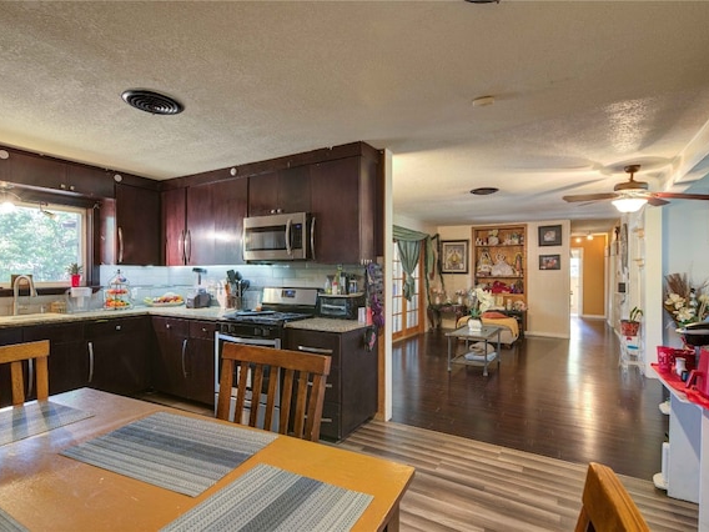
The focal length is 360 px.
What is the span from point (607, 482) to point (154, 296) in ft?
15.3

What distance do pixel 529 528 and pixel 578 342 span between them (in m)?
5.72

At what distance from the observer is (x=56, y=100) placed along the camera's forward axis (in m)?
2.15

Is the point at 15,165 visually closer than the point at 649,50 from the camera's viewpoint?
No

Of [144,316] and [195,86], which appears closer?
[195,86]

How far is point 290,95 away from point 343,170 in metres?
0.96

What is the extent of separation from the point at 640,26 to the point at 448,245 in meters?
6.87

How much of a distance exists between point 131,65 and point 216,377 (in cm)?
246

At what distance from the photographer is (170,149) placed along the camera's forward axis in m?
3.06

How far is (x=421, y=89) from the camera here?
2033 millimetres

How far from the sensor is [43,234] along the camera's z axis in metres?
3.53

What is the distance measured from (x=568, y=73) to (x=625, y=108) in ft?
2.39

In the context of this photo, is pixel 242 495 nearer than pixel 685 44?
Yes

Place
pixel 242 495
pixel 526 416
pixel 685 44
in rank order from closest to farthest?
pixel 242 495 < pixel 685 44 < pixel 526 416

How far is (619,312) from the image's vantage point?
6.90m

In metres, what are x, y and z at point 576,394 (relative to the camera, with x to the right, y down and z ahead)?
(2.34, 1.35, 3.83)

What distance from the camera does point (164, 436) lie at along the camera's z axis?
3.74 ft

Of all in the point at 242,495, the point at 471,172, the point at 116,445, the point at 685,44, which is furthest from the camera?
the point at 471,172

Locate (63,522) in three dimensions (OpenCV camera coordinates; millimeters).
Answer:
(-605, 532, 754)

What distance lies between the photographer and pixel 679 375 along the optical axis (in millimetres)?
1926

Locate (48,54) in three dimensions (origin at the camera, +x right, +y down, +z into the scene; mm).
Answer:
(-1428, -987, 1692)

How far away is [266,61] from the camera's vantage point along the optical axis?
176 cm

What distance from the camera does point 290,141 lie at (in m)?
2.92
